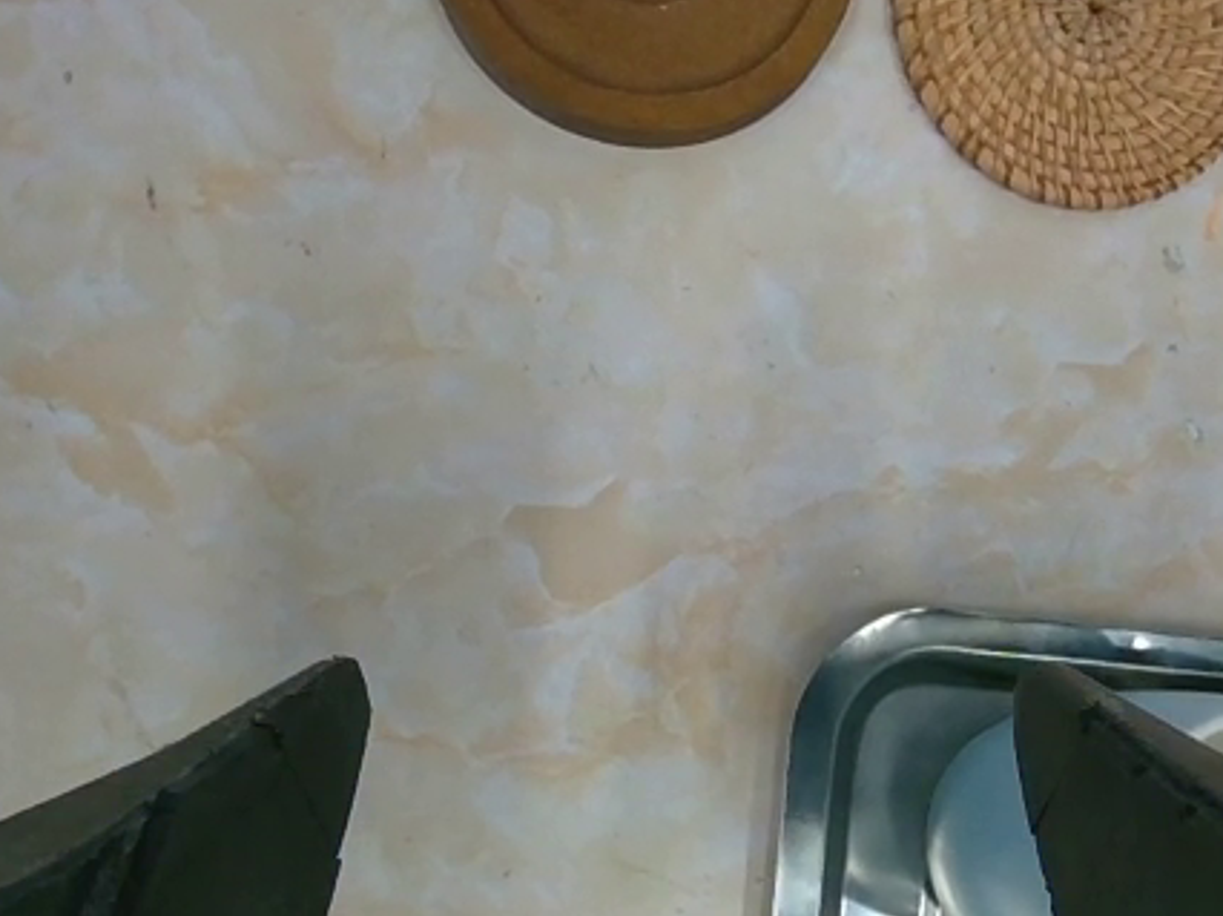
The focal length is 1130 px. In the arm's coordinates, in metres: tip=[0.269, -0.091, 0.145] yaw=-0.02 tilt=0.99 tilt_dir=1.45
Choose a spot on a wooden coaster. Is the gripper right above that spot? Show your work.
Wooden coaster: pixel (653, 1)
Going straight down, the gripper lands at: (620, 685)
Offset right in the picture ≈ 0.006 m
Offset up in the picture ≈ 0.170 m
Picture right, in the arm's axes = (cos(yaw), sin(yaw)) = (cos(-0.02), sin(-0.02)) = (1.000, -0.020)
Picture up, in the arm's axes = (-sin(yaw), cos(yaw)) = (0.020, 1.000)
Move = offset right · picture right + offset up · picture up = 0.006 · (1.000, -0.020) + 0.170 · (0.020, 1.000) = (0.009, 0.170) m
New position = tip + move = (0.269, -0.091) + (0.009, 0.170) = (0.278, 0.079) m
Distance to move = √(0.009² + 0.170²) = 0.170 m
Lined up (within 0.02 m)? 0.170 ≥ 0.02, so no
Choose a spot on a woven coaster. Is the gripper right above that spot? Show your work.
Woven coaster: pixel (1080, 15)
Going straight down, the gripper lands at: (620, 685)
Offset right in the picture ≈ 0.121 m
Offset up in the picture ≈ 0.177 m
Picture right, in the arm's axes = (cos(yaw), sin(yaw)) = (cos(-0.02), sin(-0.02)) = (1.000, -0.020)
Picture up, in the arm's axes = (-sin(yaw), cos(yaw)) = (0.020, 1.000)
Move = offset right · picture right + offset up · picture up = 0.121 · (1.000, -0.020) + 0.177 · (0.020, 1.000) = (0.125, 0.175) m
New position = tip + move = (0.269, -0.091) + (0.125, 0.175) = (0.394, 0.084) m
Distance to move = √(0.125² + 0.175²) = 0.215 m
Lined up (within 0.02 m)? 0.215 ≥ 0.02, so no
